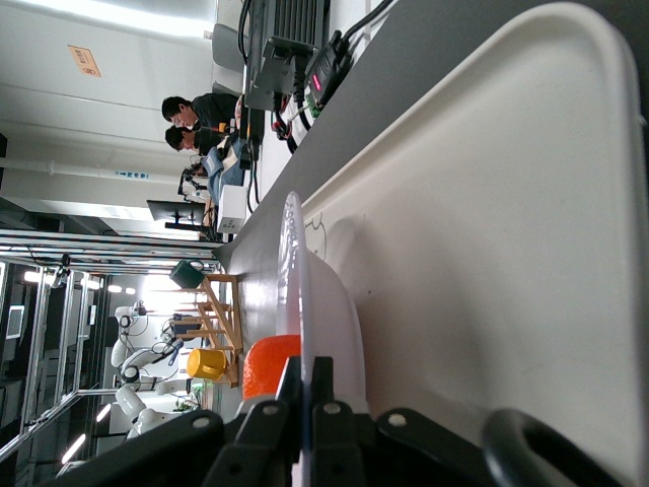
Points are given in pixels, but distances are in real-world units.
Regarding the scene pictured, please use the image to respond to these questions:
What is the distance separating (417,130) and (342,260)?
12.2 centimetres

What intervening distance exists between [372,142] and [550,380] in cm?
14.8

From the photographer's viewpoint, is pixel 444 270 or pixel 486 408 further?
pixel 444 270

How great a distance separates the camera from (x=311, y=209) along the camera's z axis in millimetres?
362

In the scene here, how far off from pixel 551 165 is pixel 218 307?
948 mm

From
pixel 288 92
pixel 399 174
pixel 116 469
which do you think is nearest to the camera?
pixel 116 469

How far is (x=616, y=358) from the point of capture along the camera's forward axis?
0.303 ft

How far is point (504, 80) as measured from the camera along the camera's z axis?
0.450 feet

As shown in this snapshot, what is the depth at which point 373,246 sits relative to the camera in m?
0.236

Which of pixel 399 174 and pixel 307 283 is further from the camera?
pixel 399 174

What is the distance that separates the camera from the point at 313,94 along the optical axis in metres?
0.387

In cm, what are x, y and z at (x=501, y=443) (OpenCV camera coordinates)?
(4.9, 5.6, 11.0)

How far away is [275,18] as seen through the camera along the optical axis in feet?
1.309

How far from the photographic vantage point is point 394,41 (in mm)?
232

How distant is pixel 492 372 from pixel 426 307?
0.048m

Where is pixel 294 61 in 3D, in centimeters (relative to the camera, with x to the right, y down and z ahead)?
(-3.6, -19.9, 42.4)

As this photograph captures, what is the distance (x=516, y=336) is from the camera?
123 millimetres

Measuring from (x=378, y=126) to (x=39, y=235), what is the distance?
4.511 ft

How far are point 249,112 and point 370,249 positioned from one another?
72.6cm

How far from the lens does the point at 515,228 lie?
0.418 ft

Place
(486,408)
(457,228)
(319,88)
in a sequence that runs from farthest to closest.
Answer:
1. (319,88)
2. (457,228)
3. (486,408)

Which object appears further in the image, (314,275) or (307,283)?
(314,275)

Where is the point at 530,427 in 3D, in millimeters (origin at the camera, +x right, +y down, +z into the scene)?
(58, 52, 111)
